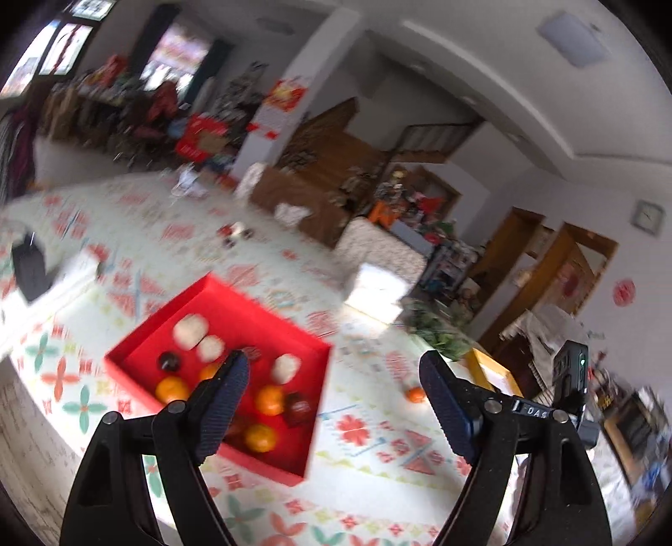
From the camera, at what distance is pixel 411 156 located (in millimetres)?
4441

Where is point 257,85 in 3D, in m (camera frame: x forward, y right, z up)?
(4.758, -1.908, 4.835)

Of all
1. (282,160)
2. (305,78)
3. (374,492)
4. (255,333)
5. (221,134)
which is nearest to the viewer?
(374,492)

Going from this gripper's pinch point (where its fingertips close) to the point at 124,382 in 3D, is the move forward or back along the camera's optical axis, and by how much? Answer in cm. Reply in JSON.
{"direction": "forward", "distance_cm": 4.5}

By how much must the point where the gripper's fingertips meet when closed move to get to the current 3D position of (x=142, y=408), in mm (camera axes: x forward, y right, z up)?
(55, -196, -93)

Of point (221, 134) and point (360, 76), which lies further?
point (360, 76)

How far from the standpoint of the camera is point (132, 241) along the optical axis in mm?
364

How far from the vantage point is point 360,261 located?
3.721 ft

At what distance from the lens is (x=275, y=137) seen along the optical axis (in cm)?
231.7

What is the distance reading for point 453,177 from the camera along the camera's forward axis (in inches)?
174.54

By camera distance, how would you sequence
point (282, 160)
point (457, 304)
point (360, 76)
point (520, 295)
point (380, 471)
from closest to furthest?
point (380, 471)
point (520, 295)
point (282, 160)
point (457, 304)
point (360, 76)

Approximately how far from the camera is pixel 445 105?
3.992 metres

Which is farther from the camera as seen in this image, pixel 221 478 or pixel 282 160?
pixel 282 160

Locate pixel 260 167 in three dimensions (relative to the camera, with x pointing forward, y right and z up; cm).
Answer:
(100.7, -32.4, 50.1)

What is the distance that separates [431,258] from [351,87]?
3.871 meters

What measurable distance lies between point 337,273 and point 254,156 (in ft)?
7.484

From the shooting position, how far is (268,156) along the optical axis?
2447 mm

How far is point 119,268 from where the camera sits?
0.994 ft

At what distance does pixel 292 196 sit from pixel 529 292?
9.689 feet

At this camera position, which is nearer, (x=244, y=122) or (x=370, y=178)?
(x=244, y=122)

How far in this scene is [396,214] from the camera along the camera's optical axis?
3.008 m

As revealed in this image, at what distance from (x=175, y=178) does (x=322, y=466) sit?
0.892m

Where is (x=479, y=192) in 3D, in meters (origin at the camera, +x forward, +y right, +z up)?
(4.405, 2.923, 1.840)

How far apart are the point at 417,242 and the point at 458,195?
7.973ft

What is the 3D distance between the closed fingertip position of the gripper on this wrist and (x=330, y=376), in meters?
0.284

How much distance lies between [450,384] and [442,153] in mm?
5330

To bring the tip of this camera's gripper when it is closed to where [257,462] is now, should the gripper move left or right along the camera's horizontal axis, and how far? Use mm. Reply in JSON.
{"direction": "left", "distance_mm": 71}
